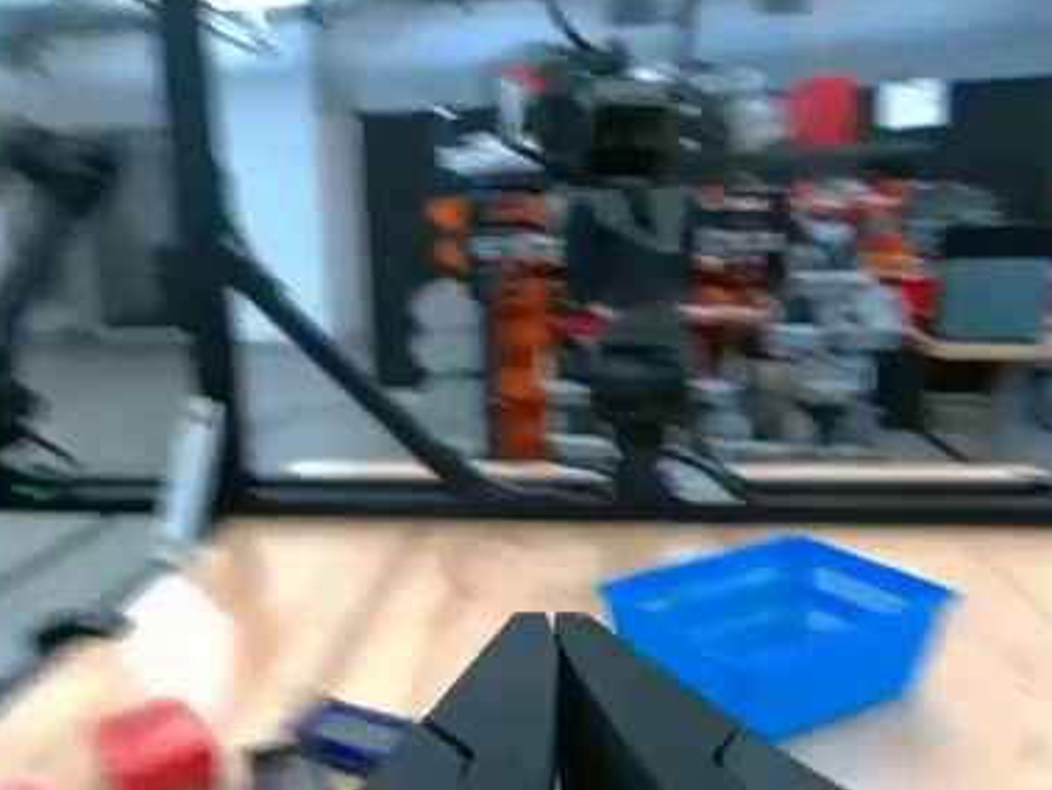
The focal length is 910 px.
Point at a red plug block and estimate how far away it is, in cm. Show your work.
Pixel: (157, 741)
Endpoints: (108, 777), (211, 737)
Size in the image = √((211 - 108)² + (777 - 737)²) = 110 px
True size ≈ 4.6 cm
Distance from the camera = focal length × true size / size in the image = 910 × 4.6 / 110 = 38.1 cm
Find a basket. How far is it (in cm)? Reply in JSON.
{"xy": [841, 641], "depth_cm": 42.2}
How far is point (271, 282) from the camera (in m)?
0.74
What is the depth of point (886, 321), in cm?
201.0
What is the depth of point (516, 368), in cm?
262.1
